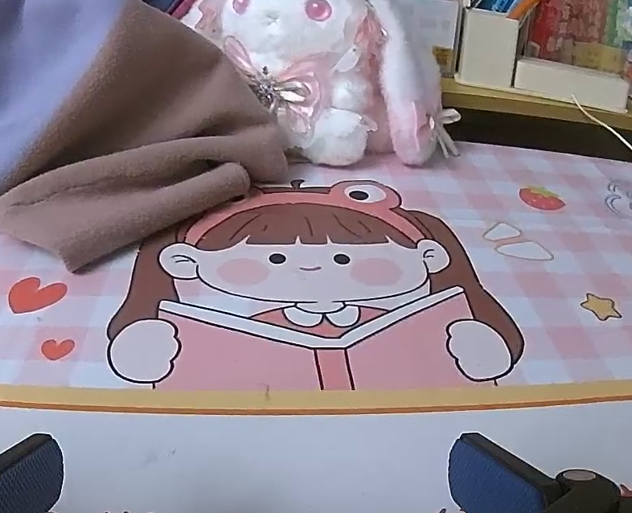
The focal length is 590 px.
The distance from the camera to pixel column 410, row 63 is 17 inches.
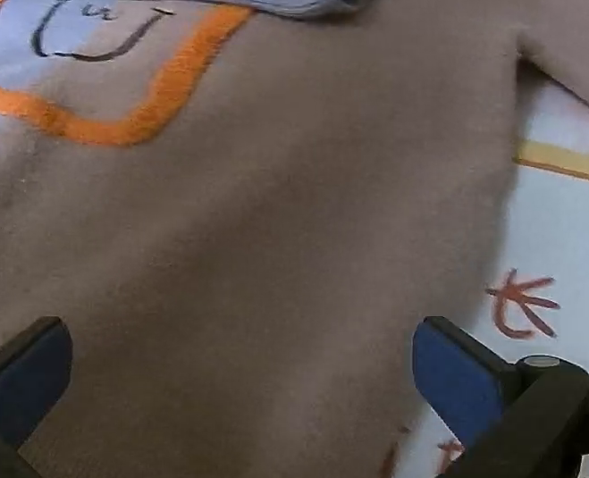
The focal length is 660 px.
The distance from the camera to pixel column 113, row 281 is 8 inches.
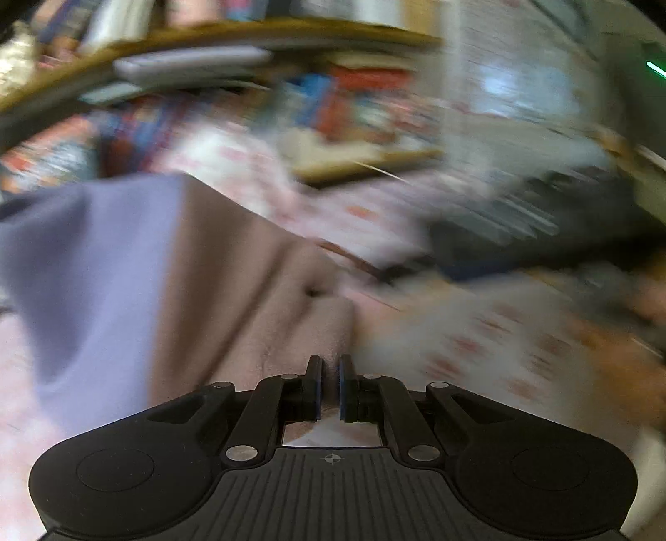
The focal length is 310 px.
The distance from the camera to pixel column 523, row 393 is 8 inches.
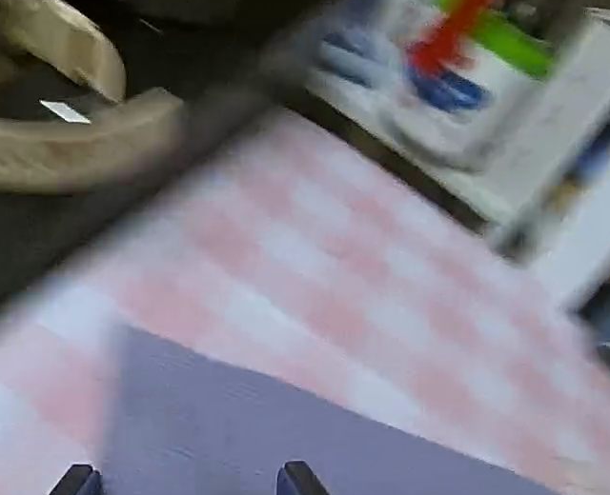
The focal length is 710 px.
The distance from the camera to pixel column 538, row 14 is 21 inches.
